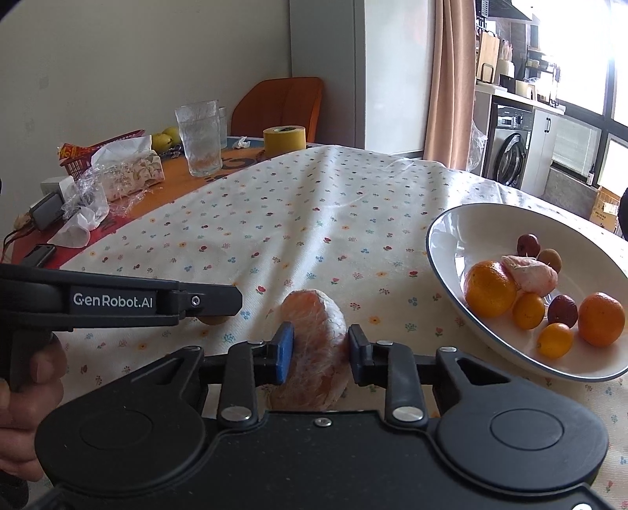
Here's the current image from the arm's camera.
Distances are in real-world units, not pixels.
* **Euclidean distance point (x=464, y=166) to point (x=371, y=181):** 101.1 centimetres.
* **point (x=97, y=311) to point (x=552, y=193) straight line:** 293.3 centimetres.
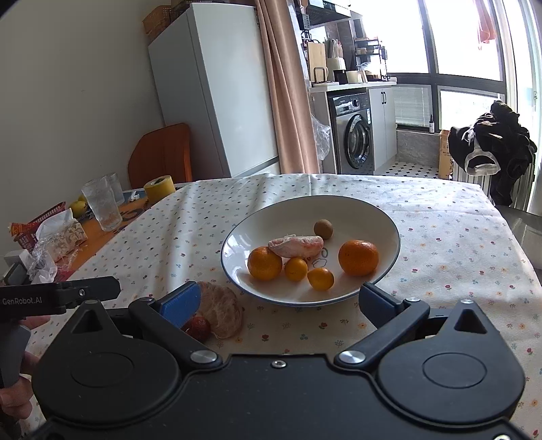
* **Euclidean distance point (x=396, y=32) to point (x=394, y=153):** 141.7 centimetres.
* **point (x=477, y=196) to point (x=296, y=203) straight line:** 34.7 centimetres.
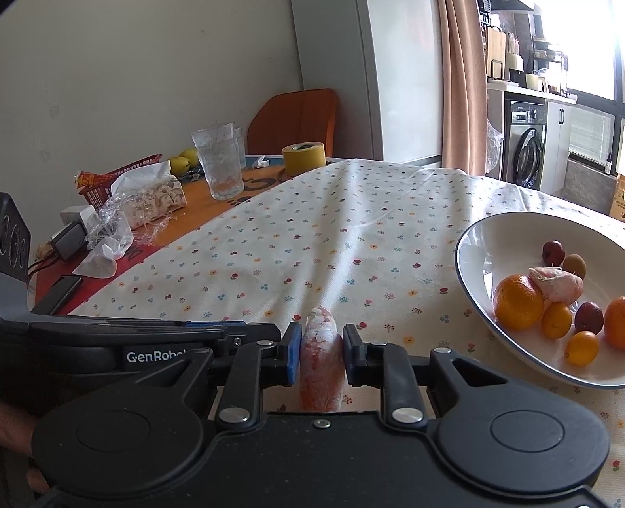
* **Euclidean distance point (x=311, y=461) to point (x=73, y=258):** 56.0 centimetres.
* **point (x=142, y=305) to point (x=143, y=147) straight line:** 105.7 centimetres.
